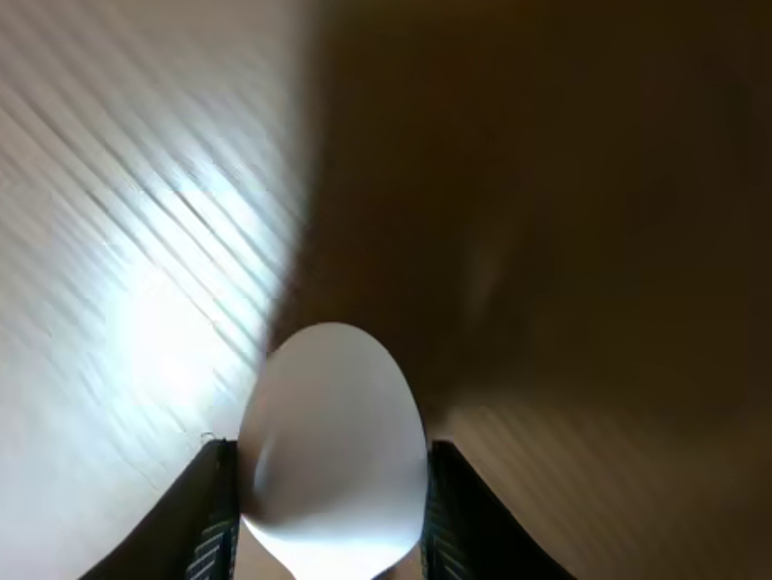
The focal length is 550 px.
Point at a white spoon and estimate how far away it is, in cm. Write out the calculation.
Location: (332, 446)
Endpoints: (240, 451), (426, 451)
Span in pixels = 426 - 240 = 186 px
Actual span ≈ 3.0 cm
Distance from the camera = focal length * actual span / span in pixels = 550 * 3.0 / 186 = 8.9 cm
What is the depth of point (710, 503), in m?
0.117
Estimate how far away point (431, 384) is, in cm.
10.8
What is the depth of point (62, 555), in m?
0.143
